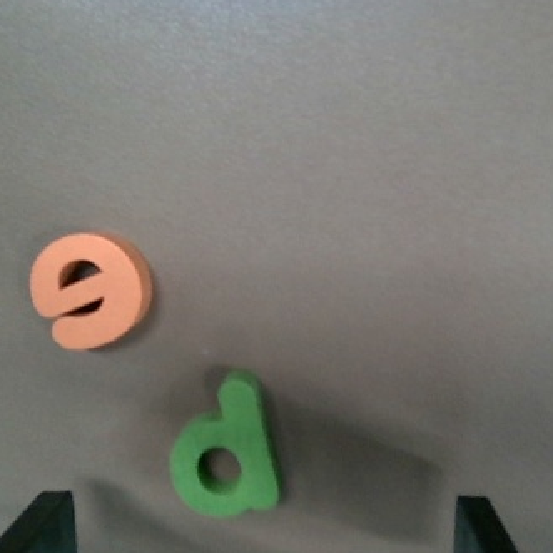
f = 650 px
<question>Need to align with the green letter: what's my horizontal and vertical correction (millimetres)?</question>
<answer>Left: 7 mm / up: 27 mm</answer>
